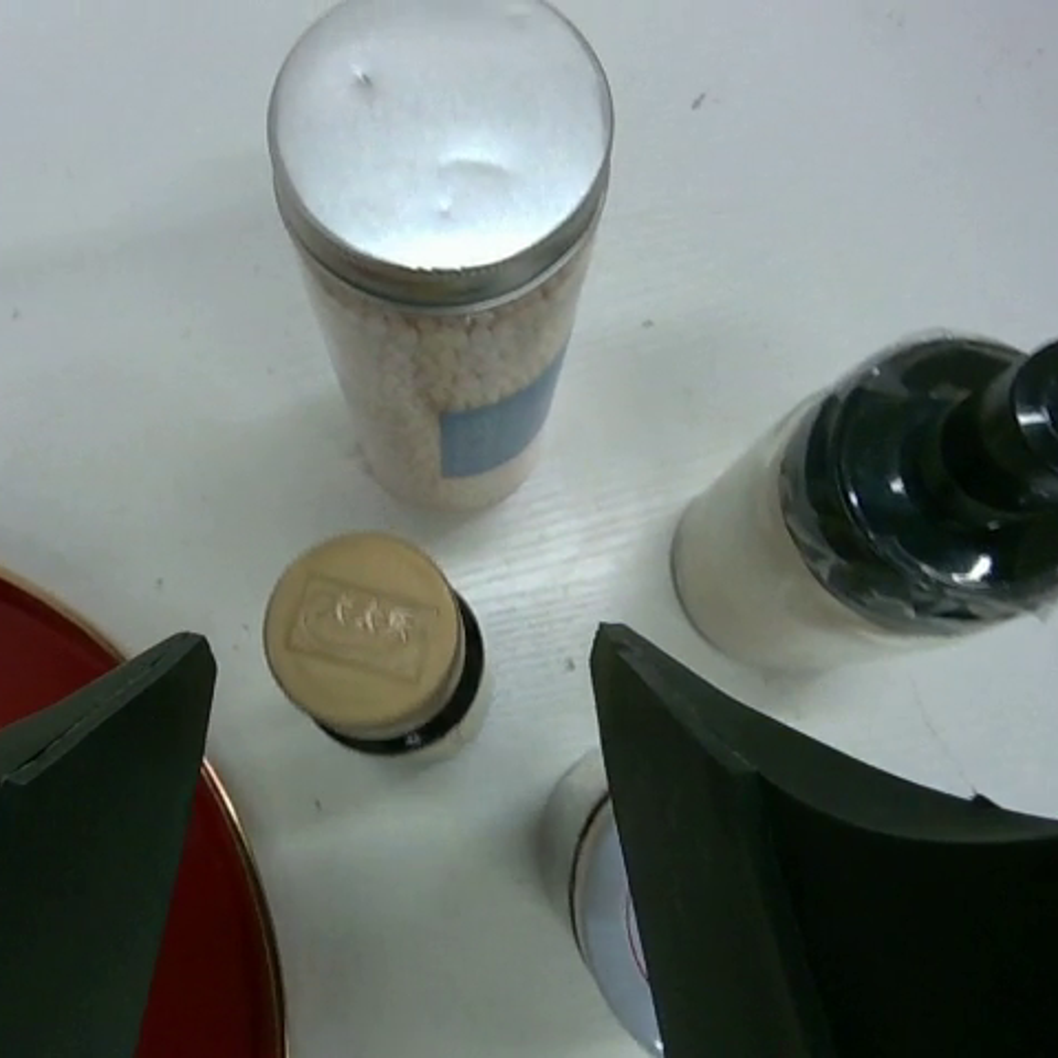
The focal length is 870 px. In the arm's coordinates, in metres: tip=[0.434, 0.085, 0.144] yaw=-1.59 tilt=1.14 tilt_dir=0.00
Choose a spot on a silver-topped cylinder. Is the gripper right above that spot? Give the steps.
Silver-topped cylinder: at (441, 155)
Where the gripper would land: (400, 649)
Gap right in the picture: about 0.010 m
Gap up in the picture: about 0.076 m
Picture right, in the arm's axes = (cos(yaw), sin(yaw)) = (cos(-1.59), sin(-1.59)) = (-0.019, -1.000)
Picture up, in the arm's axes = (-sin(yaw), cos(yaw)) = (1.000, -0.019)
Move = gap right * picture right + gap up * picture up = 0.010 * (-0.019, -1.000) + 0.076 * (1.000, -0.019) = (0.076, -0.011) m
New position = tip + move = (0.434, 0.085) + (0.076, -0.011) = (0.510, 0.074) m
Length of the move = sqrt(0.076^2 + (-0.011)^2) = 0.077 m
Lined up (within 0.02 m)? 0.077 >= 0.02, so no
